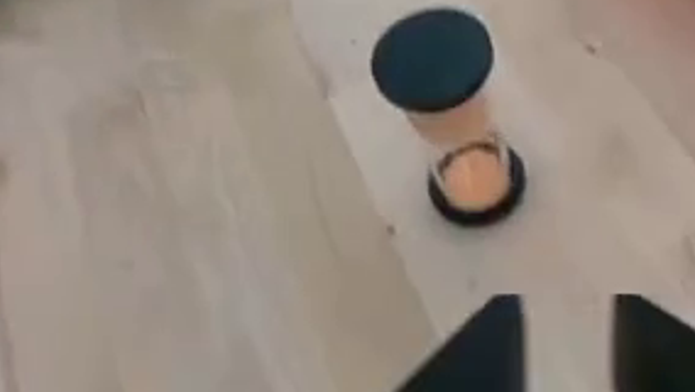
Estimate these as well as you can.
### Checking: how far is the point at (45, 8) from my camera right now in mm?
It's roughly 545 millimeters from the lens.

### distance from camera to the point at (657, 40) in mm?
That's 385 millimeters.

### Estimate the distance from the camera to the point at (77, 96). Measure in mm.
Somewhere near 492 millimeters.

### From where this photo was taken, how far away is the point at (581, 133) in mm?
Somewhere near 372 millimeters.

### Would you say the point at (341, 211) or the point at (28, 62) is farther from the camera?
It would be the point at (28, 62).

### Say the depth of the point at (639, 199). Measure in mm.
Somewhere near 345 millimeters.

